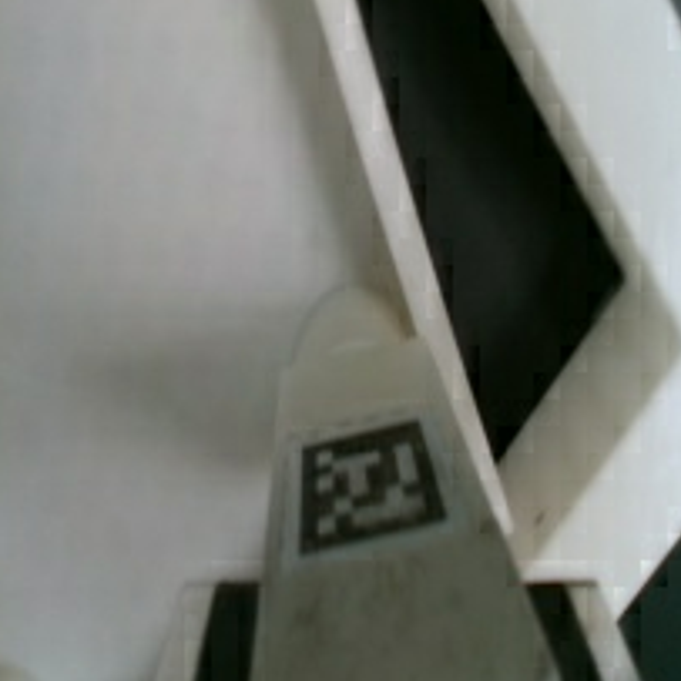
the spot at pixel (109, 629) compared to the spot at pixel (541, 216), nearer: The spot at pixel (541, 216).
closer to viewer the spot at pixel (199, 541) vs the spot at pixel (410, 162): The spot at pixel (410, 162).
measured depth of the spot at pixel (35, 256): 14.0 centimetres.
the spot at pixel (407, 45) depth value: 12.5 centimetres.
the spot at pixel (625, 387) z distance from camera: 12.3 centimetres.
